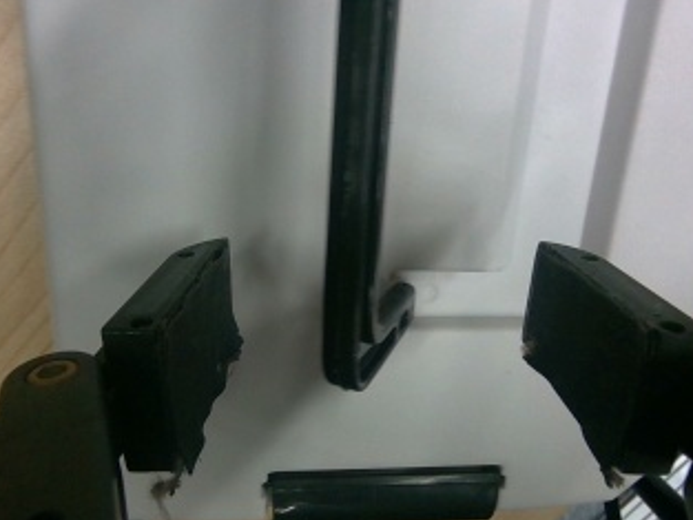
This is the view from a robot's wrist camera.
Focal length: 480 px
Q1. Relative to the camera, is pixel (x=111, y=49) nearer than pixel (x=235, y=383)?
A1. Yes

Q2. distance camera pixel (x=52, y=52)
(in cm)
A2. Its depth is about 10.7 centimetres.

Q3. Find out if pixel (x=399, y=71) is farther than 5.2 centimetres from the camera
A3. Yes

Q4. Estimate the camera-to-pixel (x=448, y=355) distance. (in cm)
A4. Maybe 14.2 centimetres.

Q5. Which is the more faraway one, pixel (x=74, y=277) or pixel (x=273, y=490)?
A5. Pixel (x=273, y=490), I'd say.

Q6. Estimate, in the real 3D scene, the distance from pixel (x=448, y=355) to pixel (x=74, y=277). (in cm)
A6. Straight line: 10.4 centimetres.

